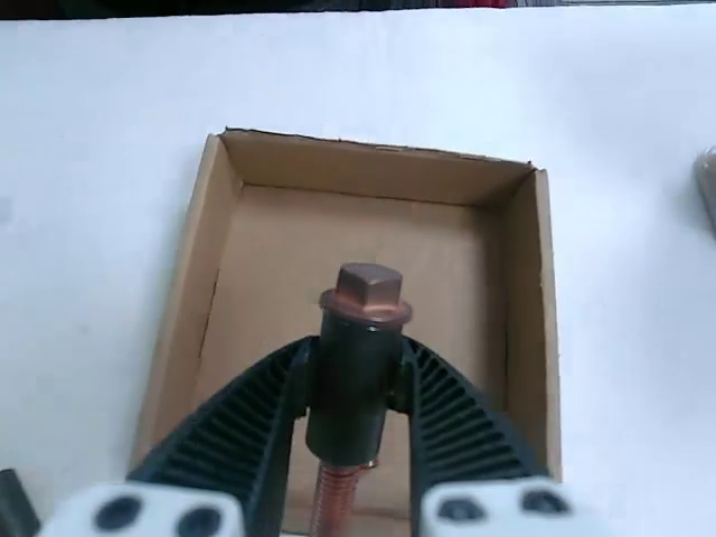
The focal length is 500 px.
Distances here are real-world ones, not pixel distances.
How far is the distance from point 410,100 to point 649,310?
0.573 feet

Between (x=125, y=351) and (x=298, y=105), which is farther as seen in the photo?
(x=298, y=105)

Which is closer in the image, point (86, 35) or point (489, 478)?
point (489, 478)

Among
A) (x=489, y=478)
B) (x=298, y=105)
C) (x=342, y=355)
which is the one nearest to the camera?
(x=489, y=478)

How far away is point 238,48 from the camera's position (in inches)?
12.20

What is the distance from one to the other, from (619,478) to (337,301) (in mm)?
183

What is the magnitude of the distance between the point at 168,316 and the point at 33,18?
24.7cm

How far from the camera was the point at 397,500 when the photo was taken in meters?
0.213

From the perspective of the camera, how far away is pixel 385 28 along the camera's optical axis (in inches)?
12.75

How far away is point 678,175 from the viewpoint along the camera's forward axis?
0.292 metres

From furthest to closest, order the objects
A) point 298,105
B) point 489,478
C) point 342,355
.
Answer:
1. point 298,105
2. point 342,355
3. point 489,478

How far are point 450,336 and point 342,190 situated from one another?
94mm

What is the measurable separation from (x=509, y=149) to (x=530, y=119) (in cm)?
2.8

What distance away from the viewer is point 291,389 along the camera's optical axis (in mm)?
109

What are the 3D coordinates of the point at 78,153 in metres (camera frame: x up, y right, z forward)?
(0.062, -0.155, 0.272)

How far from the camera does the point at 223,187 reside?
241 millimetres

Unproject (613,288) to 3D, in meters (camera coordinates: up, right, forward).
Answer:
(-0.010, 0.127, 0.261)

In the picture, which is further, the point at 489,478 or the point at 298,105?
the point at 298,105

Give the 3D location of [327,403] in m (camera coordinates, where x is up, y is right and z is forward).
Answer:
(-0.032, -0.010, 0.120)

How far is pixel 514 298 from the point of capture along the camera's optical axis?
0.241 m

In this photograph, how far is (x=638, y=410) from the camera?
0.238 meters

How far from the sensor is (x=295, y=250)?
0.256 metres

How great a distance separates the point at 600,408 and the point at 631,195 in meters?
0.123
